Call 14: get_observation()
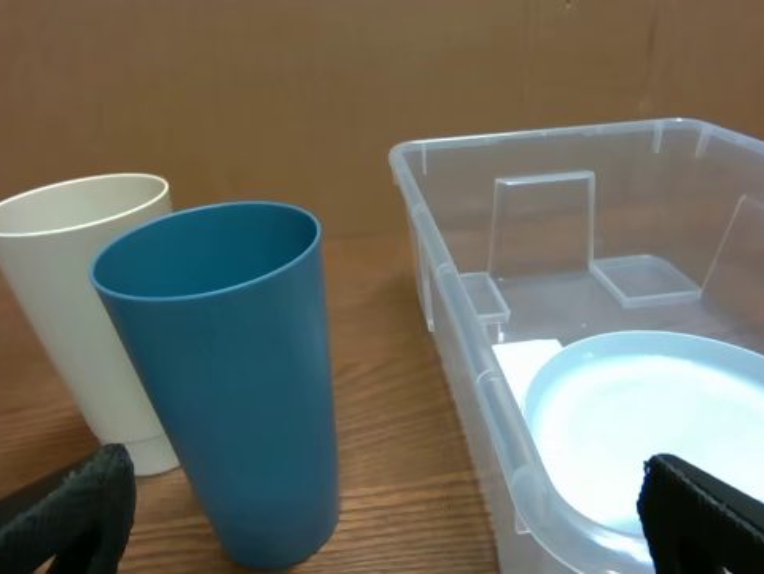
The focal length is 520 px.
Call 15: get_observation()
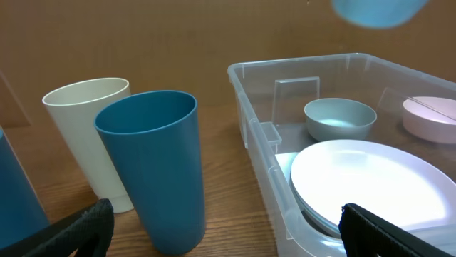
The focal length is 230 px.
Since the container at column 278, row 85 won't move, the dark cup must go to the right in the image to meet it.
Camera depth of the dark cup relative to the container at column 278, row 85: closer.
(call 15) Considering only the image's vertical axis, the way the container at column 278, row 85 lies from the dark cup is up.
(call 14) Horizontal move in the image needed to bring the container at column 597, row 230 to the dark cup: left.
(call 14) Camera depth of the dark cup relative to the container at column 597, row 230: closer.
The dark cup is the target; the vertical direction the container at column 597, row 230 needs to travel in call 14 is down.
